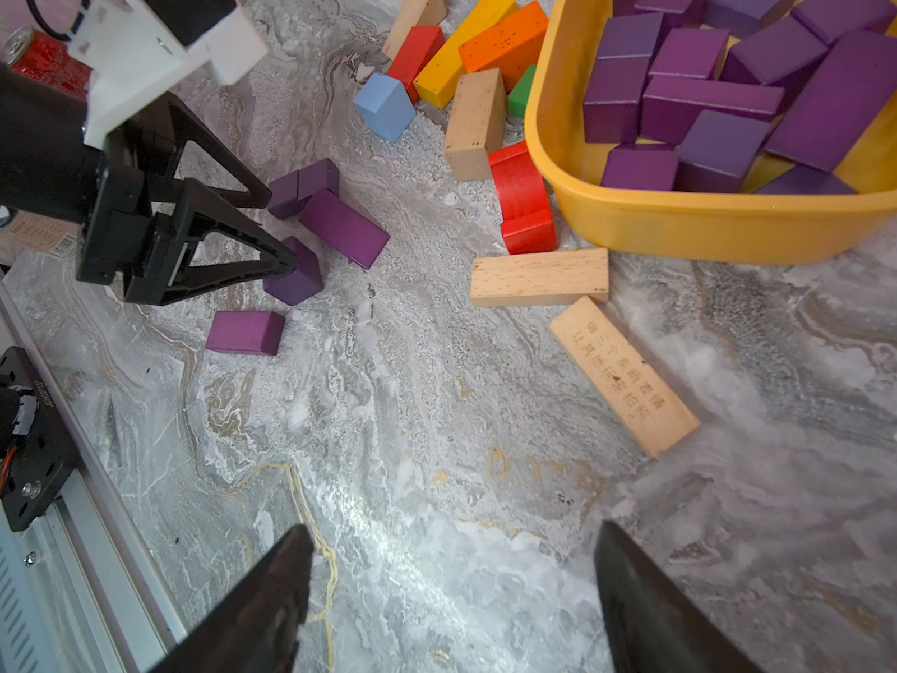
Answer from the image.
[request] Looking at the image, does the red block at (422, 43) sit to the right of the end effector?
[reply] no
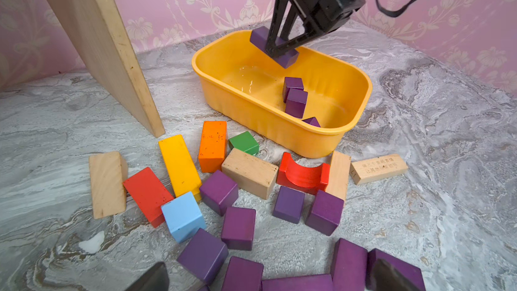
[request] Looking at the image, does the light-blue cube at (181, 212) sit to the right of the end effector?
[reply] no
